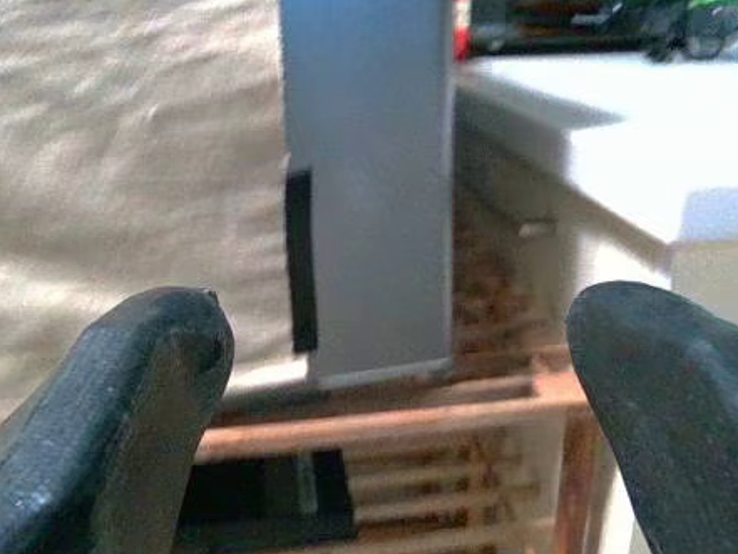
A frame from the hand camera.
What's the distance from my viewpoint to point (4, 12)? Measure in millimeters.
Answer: 291 millimeters
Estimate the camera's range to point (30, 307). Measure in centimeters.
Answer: 34.5 centimeters
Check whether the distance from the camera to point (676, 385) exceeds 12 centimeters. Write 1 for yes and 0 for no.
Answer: 0
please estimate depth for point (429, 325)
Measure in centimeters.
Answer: 42.3 centimeters
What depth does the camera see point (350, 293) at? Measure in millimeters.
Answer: 403 millimeters
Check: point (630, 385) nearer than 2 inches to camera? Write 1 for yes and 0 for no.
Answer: 0
